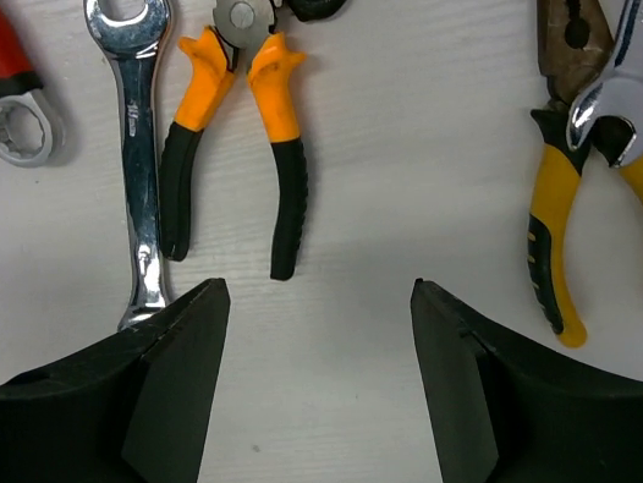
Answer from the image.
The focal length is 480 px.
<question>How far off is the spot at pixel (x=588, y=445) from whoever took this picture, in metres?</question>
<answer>0.053m</answer>
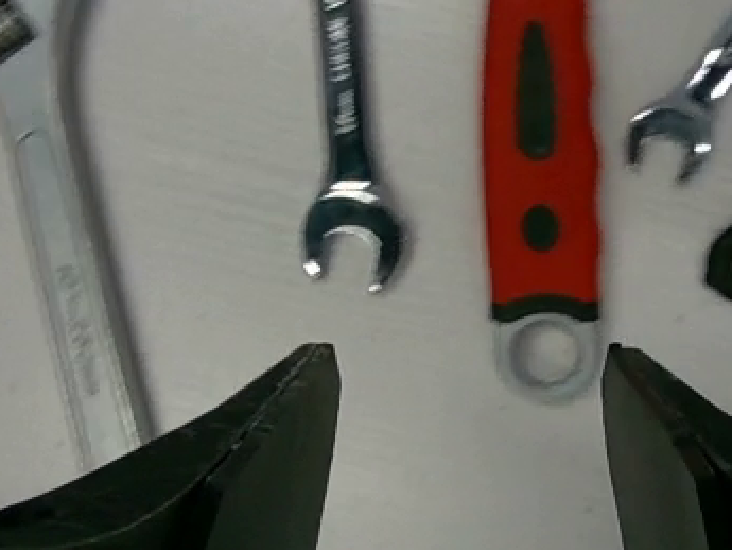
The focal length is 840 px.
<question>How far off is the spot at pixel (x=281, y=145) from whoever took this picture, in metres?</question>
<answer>0.268m</answer>
